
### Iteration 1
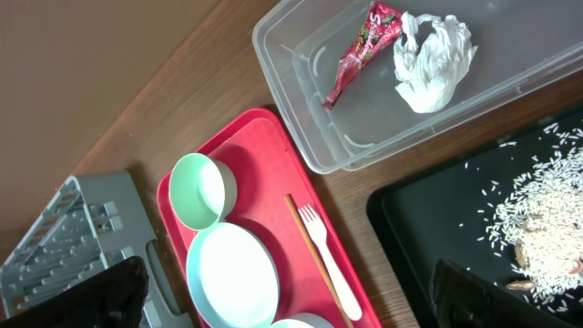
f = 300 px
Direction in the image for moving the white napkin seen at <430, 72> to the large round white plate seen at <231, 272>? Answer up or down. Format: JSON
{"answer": "down"}
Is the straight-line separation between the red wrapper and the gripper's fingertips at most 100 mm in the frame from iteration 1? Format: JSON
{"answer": false}
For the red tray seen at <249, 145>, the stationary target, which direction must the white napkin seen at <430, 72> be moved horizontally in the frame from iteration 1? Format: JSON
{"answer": "left"}

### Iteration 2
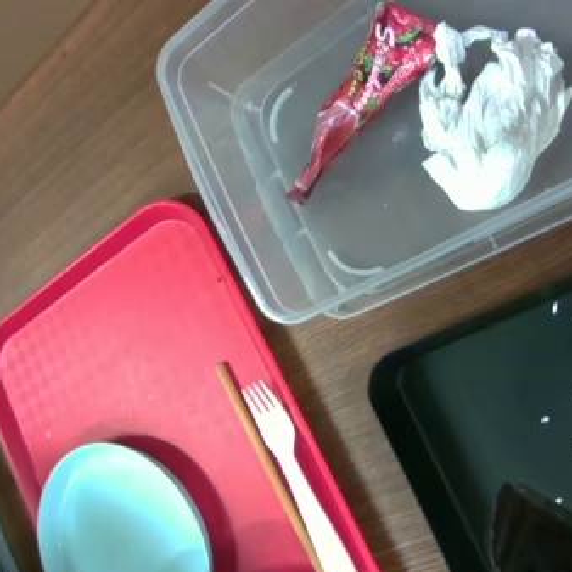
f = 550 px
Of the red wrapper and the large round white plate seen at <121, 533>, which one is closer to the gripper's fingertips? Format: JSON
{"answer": "red wrapper"}
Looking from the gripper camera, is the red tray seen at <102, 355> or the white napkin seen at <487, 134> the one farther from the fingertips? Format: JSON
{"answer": "red tray"}

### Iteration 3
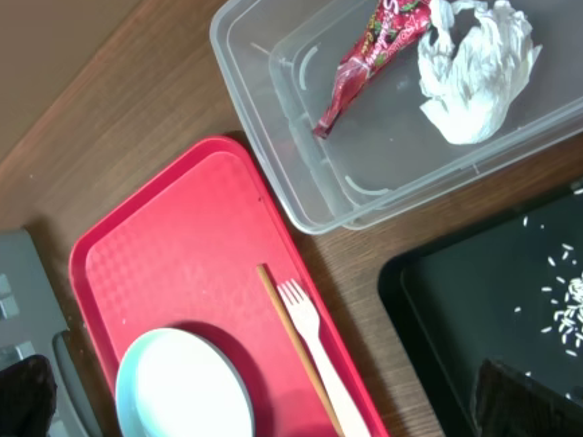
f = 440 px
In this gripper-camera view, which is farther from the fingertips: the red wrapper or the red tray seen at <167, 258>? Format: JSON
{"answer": "red tray"}
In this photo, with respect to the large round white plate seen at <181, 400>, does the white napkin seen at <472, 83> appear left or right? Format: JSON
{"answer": "right"}
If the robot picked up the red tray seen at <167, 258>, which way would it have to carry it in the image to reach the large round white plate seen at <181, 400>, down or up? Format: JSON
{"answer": "down"}
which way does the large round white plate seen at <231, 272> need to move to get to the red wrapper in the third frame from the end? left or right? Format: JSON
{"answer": "right"}
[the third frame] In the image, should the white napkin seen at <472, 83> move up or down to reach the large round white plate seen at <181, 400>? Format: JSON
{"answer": "down"}
